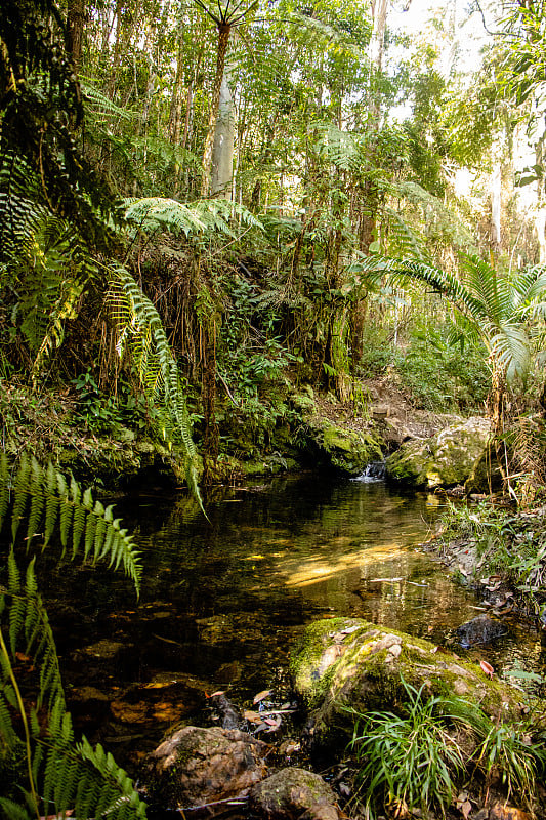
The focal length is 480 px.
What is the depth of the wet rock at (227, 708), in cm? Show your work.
Endpoints: (220, 692), (234, 729)
Physical size: about 17.0 cm
Size in pixels = sqrt((234 - 220)^2 + (729 - 692)^2) = 40 px
Depth = focal length * physical size / size in pixels = 480 * 17.0 / 40 = 204.0 cm
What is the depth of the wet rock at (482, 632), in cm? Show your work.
Endpoints: (461, 645), (503, 624)
Physical size: about 27.2 cm
Size in pixels = sqrt((503 - 461)^2 + (645 - 624)^2) = 47 px
Depth = focal length * physical size / size in pixels = 480 * 27.2 / 47 = 277.8 cm
